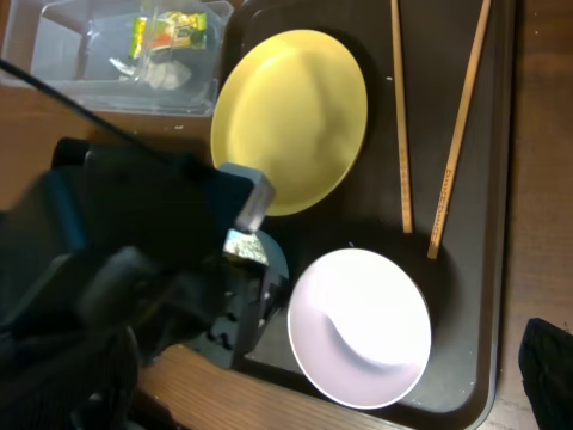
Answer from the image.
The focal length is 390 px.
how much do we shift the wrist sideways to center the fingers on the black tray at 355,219 0.03 m to the right.
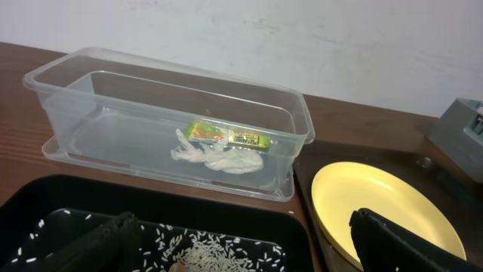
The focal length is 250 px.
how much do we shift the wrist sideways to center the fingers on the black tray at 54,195 0.18 m to the left.
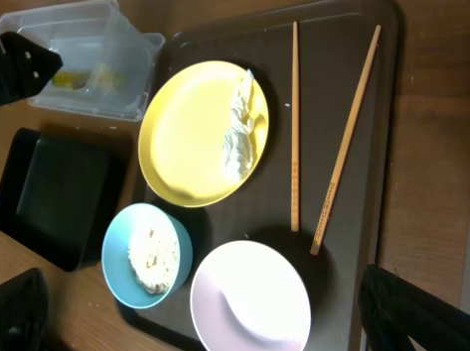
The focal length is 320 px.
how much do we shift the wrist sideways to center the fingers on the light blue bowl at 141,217 0.07 m to the left.
